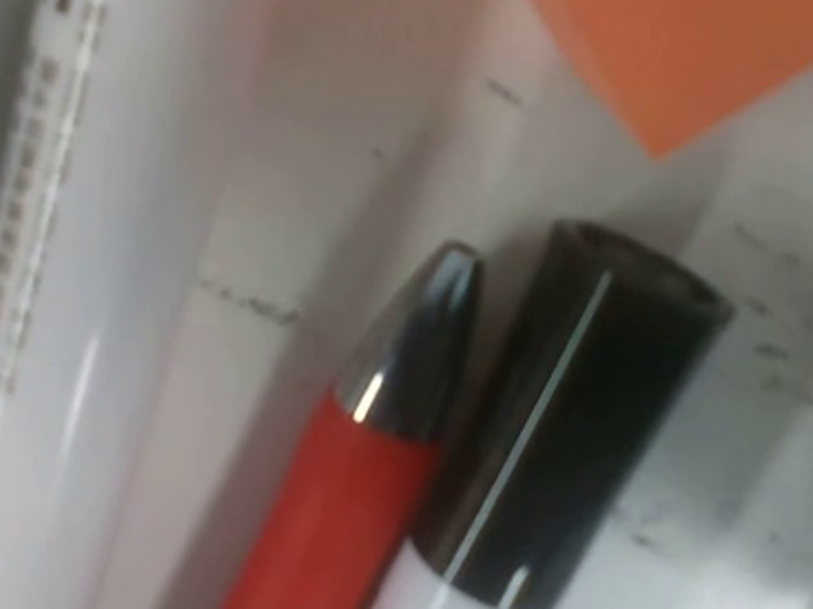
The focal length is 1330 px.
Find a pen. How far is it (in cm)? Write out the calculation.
Position in the image: (366, 452)
Endpoints: (260, 536), (371, 590)
Apparent size = sqrt((371 - 260)^2 + (590 - 536)^2) = 123 px
Real size: about 1.1 cm
Distance from the camera = focal length * real size / apparent size = 1330 * 1.1 / 123 = 11.9 cm
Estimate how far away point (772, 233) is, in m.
0.118
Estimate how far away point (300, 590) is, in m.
0.117
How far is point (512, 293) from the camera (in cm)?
11.8
